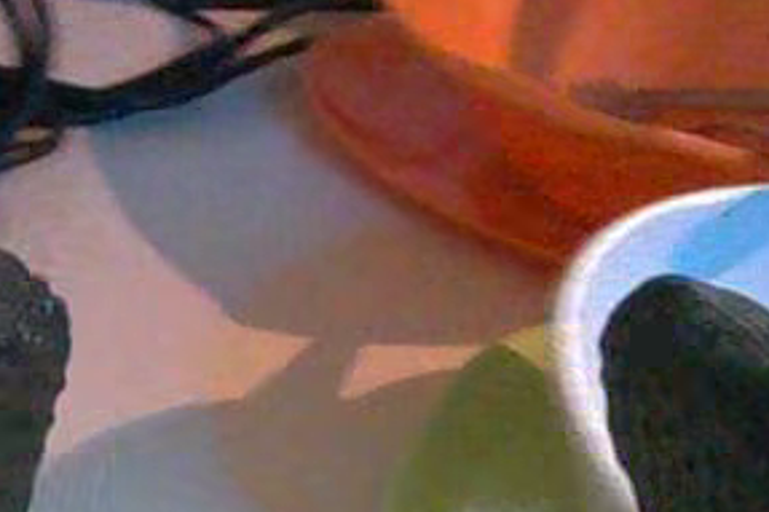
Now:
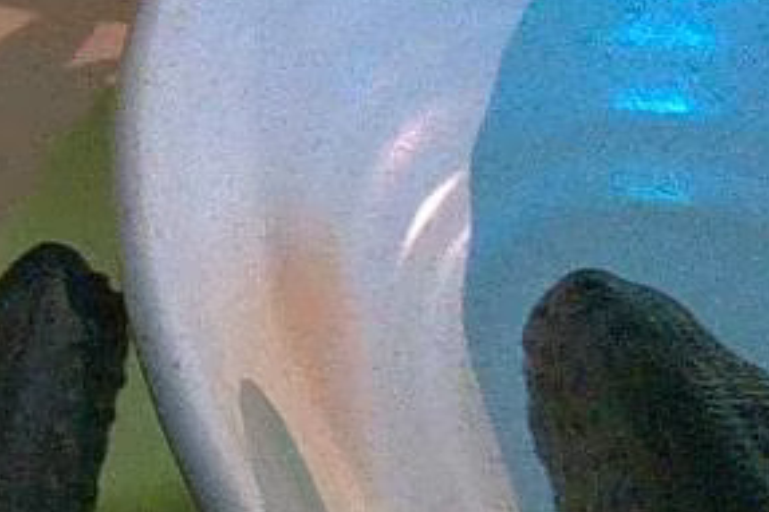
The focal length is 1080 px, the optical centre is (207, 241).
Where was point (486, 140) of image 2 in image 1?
hidden
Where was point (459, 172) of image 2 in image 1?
hidden
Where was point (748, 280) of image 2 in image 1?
out of view
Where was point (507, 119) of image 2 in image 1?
hidden
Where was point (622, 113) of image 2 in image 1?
out of view
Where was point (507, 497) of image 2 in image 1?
out of view
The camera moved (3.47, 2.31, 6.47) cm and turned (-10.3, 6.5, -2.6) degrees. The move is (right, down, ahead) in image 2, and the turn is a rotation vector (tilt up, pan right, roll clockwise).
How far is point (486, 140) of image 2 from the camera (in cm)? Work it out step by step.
Same point in image 1: hidden, so can't triangulate
Depth by eye: about 16.3 cm
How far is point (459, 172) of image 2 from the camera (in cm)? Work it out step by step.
Same point in image 1: hidden, so can't triangulate
Depth by eye: about 16.0 cm
